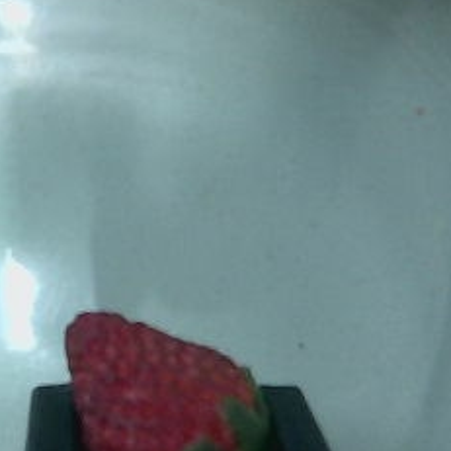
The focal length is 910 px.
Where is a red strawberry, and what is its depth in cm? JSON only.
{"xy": [174, 418], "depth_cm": 13.7}
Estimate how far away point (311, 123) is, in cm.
15.6
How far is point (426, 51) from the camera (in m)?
0.14
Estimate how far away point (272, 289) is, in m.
0.17
